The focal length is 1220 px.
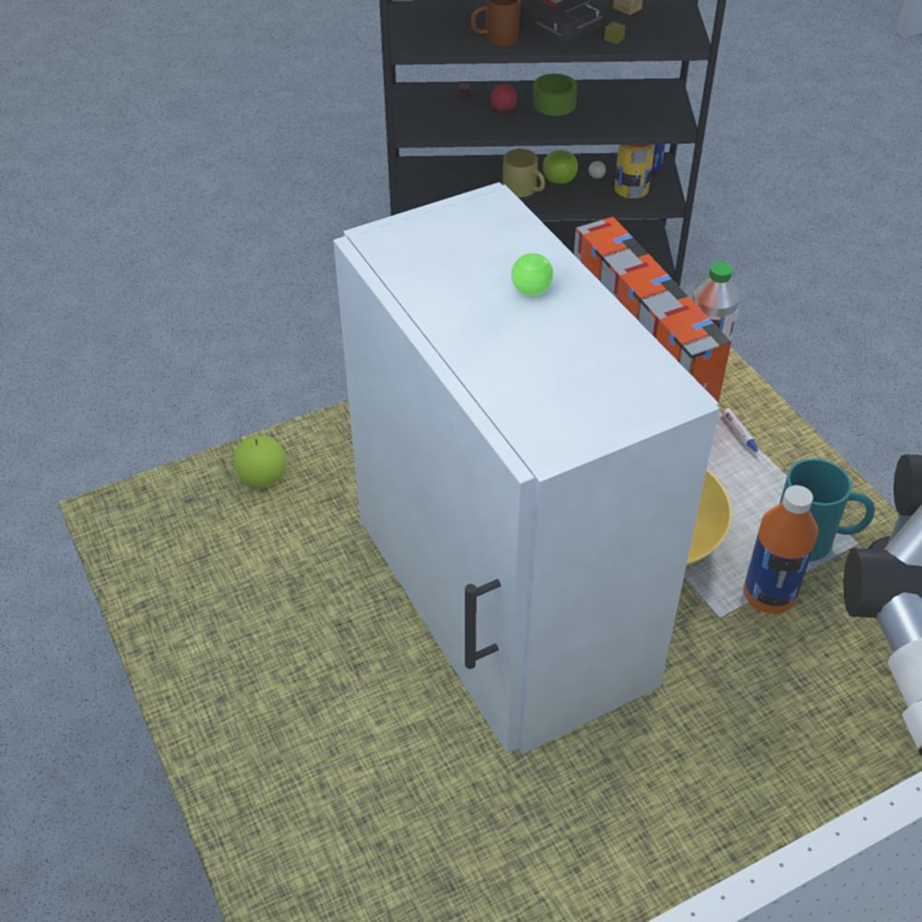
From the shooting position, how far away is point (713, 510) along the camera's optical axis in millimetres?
1522

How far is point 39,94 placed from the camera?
11.692 ft

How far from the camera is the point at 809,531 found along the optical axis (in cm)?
135.9

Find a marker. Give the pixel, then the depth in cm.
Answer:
[739,430], 164.1 cm

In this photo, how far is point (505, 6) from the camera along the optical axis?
2474 mm

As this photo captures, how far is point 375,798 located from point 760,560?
508 mm

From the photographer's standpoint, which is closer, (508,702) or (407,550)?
(508,702)

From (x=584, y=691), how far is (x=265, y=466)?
51.2cm

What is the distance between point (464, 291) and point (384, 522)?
37.1 centimetres

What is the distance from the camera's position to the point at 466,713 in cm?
136.0

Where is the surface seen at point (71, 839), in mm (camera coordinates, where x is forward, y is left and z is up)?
(1986, 632, -614)

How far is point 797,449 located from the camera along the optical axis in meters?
1.635

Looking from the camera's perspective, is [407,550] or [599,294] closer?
[599,294]

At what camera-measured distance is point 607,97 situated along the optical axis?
108.99 inches

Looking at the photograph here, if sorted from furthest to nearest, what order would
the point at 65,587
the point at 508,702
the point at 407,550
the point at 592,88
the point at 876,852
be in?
the point at 592,88, the point at 65,587, the point at 407,550, the point at 508,702, the point at 876,852

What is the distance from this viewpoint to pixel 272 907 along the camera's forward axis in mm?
1209

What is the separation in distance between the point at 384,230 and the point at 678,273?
1792 millimetres

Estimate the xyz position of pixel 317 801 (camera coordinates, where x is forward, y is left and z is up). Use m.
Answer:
(1.287, 0.151, -0.358)
